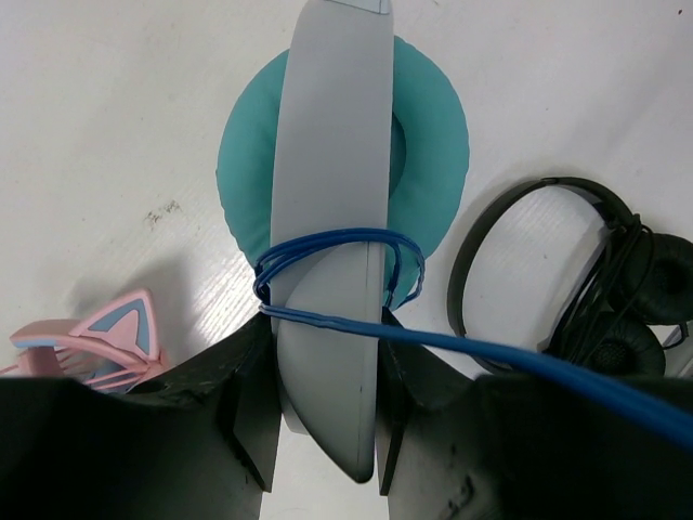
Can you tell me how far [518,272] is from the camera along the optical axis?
0.333m

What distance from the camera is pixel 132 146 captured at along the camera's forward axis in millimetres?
286

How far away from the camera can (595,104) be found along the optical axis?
0.323 m

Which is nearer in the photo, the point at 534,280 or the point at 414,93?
the point at 414,93

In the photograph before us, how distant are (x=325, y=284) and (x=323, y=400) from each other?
1.11 inches

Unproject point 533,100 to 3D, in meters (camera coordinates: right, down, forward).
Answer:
(0.140, -0.123, 0.317)

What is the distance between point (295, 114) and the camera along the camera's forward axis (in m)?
0.109

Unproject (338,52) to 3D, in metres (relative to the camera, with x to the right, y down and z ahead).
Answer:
(-0.002, -0.057, 0.114)

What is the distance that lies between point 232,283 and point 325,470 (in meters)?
0.167

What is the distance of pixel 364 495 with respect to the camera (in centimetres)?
34.4

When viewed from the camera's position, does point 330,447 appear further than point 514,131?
No

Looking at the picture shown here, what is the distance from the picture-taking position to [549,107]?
0.319 meters

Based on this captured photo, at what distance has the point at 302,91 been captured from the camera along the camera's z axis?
11.1 centimetres

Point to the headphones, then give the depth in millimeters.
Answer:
[646,278], 300 millimeters

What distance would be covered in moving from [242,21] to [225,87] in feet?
0.147

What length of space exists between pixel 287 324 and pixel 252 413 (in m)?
0.027

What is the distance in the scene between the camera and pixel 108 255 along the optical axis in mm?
293

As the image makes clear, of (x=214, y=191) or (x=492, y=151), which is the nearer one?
(x=214, y=191)
